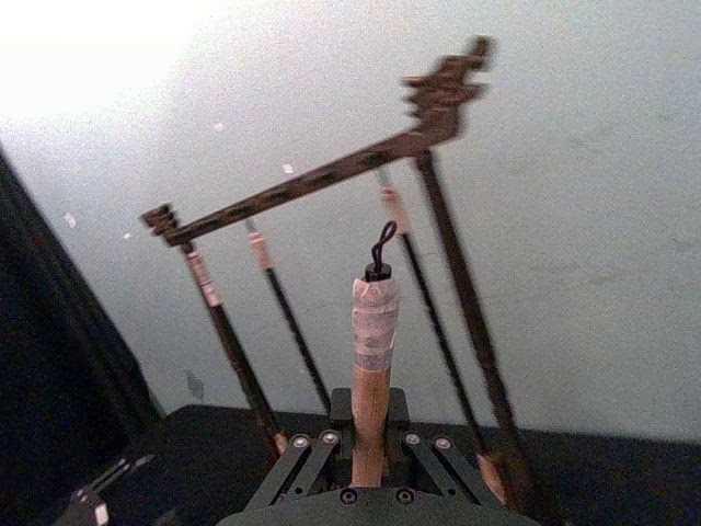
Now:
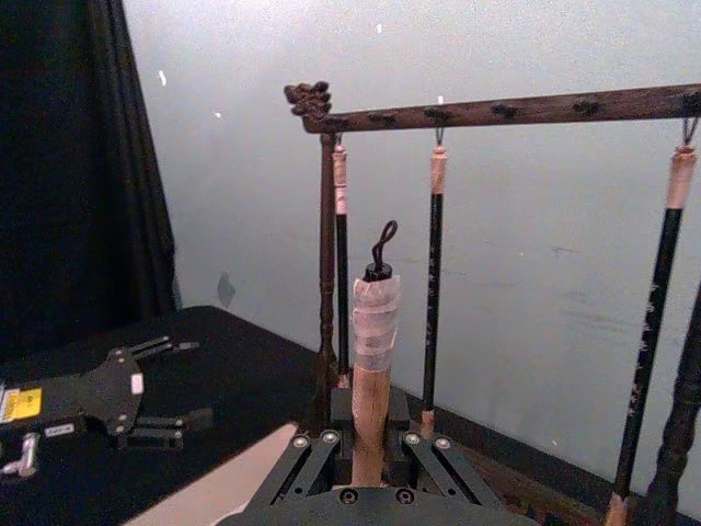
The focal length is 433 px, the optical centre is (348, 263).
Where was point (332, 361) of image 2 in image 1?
[267, 424]
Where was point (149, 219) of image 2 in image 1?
[104, 347]
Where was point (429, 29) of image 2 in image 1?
[256, 116]
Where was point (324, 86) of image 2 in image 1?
[166, 208]
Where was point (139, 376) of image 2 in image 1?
[103, 506]
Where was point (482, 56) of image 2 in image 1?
[302, 125]
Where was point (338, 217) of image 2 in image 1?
[215, 308]
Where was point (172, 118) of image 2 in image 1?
[91, 251]
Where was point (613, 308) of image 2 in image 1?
[483, 289]
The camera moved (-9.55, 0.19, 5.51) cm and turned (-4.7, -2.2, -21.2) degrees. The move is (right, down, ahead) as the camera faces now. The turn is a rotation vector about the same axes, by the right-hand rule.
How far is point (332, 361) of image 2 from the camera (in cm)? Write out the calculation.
In image 1: (267, 424)
Lens distortion: small
Corrected for the turn = (267, 424) rotated by (4.7, 2.2, 21.2) degrees = (241, 349)
Disparity in x = 241 - 332 = -91 px
Pixels from centre = 241 - 348 = -107 px
Depth = (focal length * move right - pixels from centre * move ahead) / disparity = (433 * (-9.55) - (-107) * 5.51) / (-91) = (-4135.15 - (-589.57)) / (-91) = -3545.58 / (-91) = 39.0 cm
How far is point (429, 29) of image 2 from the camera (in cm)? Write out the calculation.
In image 1: (256, 116)
Lens distortion: small
Corrected for the turn = (256, 116) rotated by (4.7, 2.2, 21.2) degrees = (338, 55)
Disparity in x = 338 - 429 = -91 px
Pixels from centre = 338 - 348 = -10 px
Depth = (focal length * move right - pixels from centre * move ahead) / disparity = (433 * (-9.55) - (-10) * 5.51) / (-91) = (-4135.15 - (-55.1)) / (-91) = -4080.05 / (-91) = 44.8 cm
